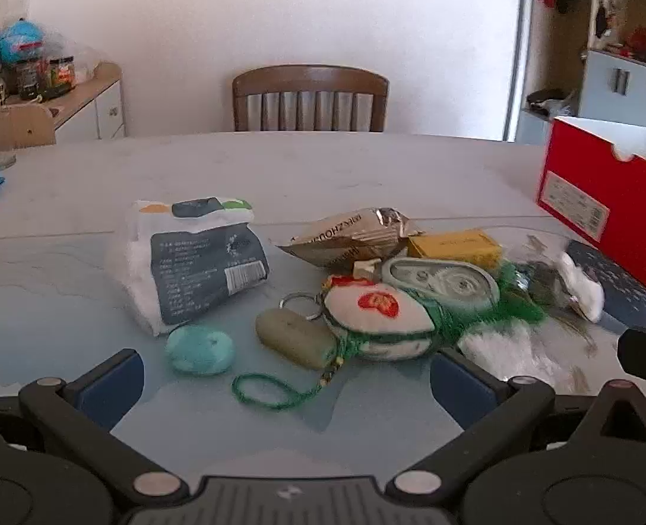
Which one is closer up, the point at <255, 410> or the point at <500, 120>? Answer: point at <255, 410>
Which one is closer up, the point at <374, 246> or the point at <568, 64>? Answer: point at <374, 246>
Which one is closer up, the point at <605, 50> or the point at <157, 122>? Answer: point at <157, 122>
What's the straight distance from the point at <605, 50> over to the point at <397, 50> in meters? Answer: 1.89
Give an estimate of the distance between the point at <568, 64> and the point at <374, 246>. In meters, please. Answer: 3.37
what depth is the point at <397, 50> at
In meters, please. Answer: 1.27
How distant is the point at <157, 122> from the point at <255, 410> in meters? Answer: 1.20
